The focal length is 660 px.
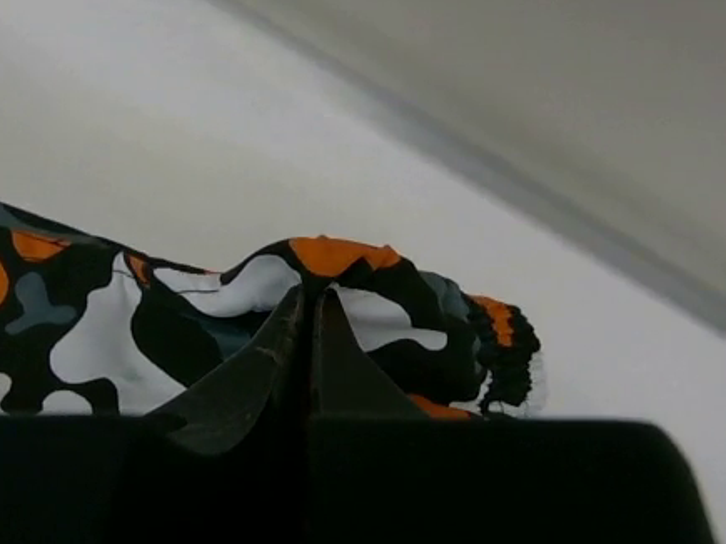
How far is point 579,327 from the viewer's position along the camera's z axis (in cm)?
43.2

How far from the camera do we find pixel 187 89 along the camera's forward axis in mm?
402

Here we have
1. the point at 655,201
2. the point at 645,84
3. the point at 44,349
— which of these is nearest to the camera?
the point at 44,349

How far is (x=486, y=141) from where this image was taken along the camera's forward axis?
0.437 meters

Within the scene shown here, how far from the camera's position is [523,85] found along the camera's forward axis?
0.368 meters

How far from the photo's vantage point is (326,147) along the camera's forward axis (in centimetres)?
41.7

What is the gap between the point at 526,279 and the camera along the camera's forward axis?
43.1 cm

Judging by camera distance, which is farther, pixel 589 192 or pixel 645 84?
pixel 589 192

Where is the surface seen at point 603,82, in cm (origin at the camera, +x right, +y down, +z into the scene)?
(12.5, -9.8, 33.3)

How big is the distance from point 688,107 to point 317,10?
223mm

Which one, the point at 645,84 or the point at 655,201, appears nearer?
the point at 645,84

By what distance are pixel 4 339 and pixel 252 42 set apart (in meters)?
0.249

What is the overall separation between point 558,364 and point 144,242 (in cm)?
26.8

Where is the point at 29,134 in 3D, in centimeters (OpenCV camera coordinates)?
(-20.0, -8.2, 37.2)

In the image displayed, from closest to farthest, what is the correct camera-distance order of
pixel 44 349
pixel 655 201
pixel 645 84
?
pixel 44 349 → pixel 645 84 → pixel 655 201

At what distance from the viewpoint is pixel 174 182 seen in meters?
0.387

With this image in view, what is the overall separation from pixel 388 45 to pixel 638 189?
18.0 centimetres

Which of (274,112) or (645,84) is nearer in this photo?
(645,84)

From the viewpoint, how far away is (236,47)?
417 millimetres

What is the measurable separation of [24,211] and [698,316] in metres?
0.438

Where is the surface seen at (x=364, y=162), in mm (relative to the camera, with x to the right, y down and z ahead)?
(0, -71, 421)

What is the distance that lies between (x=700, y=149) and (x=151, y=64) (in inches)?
12.88

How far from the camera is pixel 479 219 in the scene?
433 mm
